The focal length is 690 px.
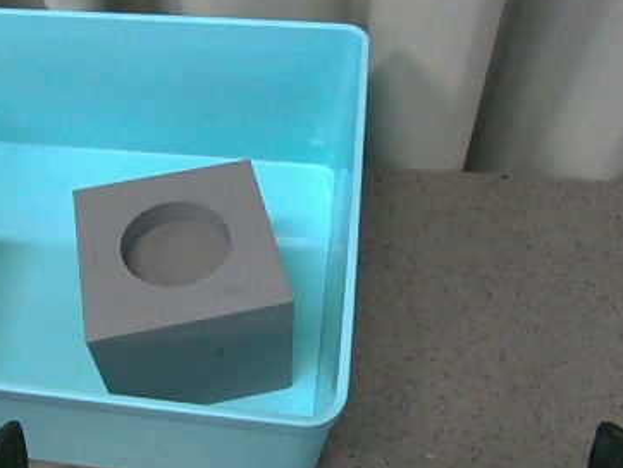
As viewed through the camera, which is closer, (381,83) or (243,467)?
(243,467)

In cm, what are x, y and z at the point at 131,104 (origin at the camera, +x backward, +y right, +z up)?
(-43.2, -11.4, 8.2)

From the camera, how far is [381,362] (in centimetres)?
36.6

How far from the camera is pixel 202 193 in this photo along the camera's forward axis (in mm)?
329

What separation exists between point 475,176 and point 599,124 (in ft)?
0.25

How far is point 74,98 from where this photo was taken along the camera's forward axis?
1.417ft

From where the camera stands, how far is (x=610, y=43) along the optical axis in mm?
404

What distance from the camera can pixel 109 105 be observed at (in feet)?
1.43

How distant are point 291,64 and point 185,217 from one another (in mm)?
129

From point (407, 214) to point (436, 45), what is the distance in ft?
0.33

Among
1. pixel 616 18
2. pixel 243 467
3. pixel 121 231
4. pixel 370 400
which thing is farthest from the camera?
pixel 616 18

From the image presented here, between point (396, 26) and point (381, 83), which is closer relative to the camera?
point (396, 26)

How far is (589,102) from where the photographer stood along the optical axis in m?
0.43

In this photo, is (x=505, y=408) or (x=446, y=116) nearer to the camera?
(x=505, y=408)

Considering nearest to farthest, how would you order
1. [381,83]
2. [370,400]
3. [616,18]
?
1. [370,400]
2. [616,18]
3. [381,83]

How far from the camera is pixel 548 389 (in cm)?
36.0

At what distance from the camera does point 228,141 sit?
0.45m

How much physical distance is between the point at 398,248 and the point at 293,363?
0.338ft

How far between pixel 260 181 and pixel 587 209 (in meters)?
0.20

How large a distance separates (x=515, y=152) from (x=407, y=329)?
0.574 ft

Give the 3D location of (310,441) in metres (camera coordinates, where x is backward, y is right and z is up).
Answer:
(-0.254, 0.000, -0.078)

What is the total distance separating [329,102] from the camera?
0.42 metres

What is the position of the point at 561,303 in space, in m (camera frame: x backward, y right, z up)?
(-0.396, 0.139, -0.040)
